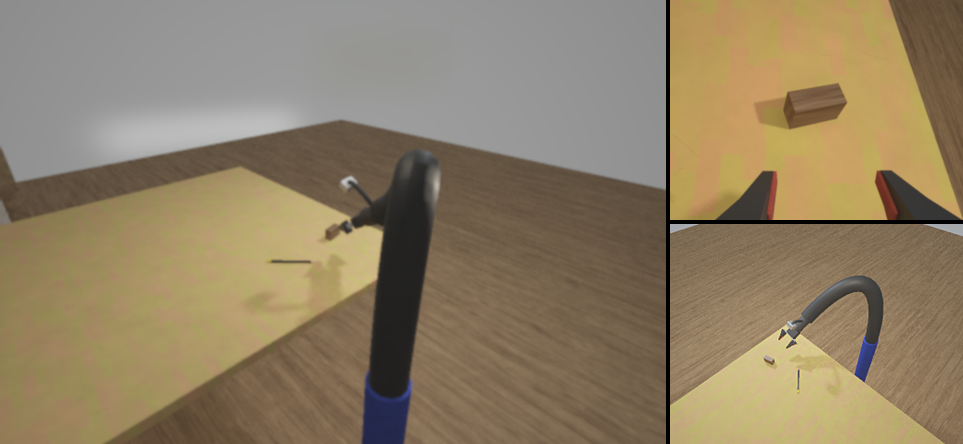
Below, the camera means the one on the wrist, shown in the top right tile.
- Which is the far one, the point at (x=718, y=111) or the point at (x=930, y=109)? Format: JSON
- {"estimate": "point at (x=930, y=109)"}
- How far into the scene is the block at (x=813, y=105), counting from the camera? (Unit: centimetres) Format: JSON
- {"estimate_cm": 23.7}
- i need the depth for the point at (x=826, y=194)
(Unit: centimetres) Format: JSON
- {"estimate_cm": 23.4}
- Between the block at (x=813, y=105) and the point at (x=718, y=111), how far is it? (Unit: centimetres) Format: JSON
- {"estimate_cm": 10.0}
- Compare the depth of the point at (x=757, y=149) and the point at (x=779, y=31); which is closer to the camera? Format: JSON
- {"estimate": "point at (x=757, y=149)"}
